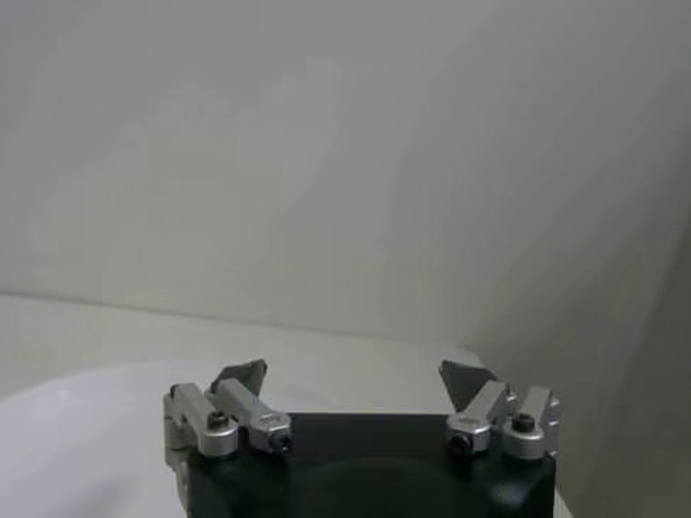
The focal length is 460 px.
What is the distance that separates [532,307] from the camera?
600 mm

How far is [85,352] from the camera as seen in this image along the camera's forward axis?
0.465 m

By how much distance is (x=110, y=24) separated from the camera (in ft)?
1.612

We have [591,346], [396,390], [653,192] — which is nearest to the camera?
[396,390]

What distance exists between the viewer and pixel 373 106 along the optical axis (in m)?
0.519

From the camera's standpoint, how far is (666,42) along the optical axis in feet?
1.662

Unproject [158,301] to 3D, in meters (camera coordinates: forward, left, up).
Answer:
(0.582, 0.240, -0.055)

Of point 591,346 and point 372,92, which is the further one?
point 591,346

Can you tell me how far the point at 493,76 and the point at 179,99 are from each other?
13.81 inches

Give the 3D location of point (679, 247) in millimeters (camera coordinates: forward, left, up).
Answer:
(582, -416, 15)

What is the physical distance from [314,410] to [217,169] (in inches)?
11.63

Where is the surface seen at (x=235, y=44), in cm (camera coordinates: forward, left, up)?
(49.7, 12.0, 23.3)

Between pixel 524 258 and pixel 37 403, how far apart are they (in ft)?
1.728

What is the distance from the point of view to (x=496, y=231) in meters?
0.566

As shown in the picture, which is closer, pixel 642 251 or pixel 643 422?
pixel 642 251

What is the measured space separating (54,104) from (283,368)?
15.60 inches

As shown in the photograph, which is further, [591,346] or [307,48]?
[591,346]

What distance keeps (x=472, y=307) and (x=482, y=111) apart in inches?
9.44

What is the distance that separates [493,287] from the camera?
0.590 m

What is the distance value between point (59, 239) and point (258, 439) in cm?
53.8

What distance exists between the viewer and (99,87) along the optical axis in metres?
0.509

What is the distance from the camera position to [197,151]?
53.0 centimetres

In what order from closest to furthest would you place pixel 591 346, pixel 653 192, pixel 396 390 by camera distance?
pixel 396 390 → pixel 653 192 → pixel 591 346
